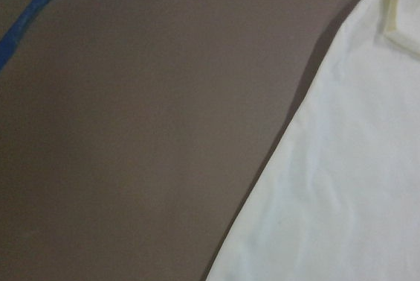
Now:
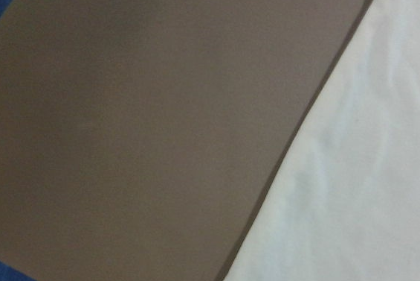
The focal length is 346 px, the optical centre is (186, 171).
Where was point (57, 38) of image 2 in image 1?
[8, 153]
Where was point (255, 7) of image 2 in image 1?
[190, 123]
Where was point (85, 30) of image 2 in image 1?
[35, 145]
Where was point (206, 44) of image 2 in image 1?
[146, 156]
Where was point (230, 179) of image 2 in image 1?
out of view
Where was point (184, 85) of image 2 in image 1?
[125, 194]
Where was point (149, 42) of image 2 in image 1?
[94, 155]
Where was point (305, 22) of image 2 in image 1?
[234, 136]
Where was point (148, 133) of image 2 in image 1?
[90, 241]
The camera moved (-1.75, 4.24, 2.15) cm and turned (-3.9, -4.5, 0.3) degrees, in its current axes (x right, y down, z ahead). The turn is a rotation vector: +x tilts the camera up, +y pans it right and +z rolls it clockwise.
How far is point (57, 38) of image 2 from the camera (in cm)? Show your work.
In image 1: (8, 153)
Lens distortion: small
Corrected for the turn = (8, 153) rotated by (3.9, 4.5, -0.3) degrees = (40, 131)
Disparity in y = 131 - 38 = 93 px
Pixels from centre = 131 - 171 = -40 px
Depth = (focal length · move down - pixels from centre · move ahead) / disparity = (346 · 4.24 - (-40) · 2.15) / 93 = (1467.04 - (-86)) / 93 = 1553.04 / 93 = 16.7 cm
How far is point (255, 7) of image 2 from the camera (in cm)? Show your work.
In image 1: (190, 123)
Lens distortion: small
Corrected for the turn = (190, 123) rotated by (3.9, 4.5, -0.3) degrees = (217, 98)
Disparity in y = 98 - 7 = 91 px
Pixels from centre = 98 - 171 = -73 px
Depth = (focal length · move down - pixels from centre · move ahead) / disparity = (346 · 4.24 - (-73) · 2.15) / 91 = (1467.04 - (-156.95)) / 91 = 1623.99 / 91 = 17.8 cm
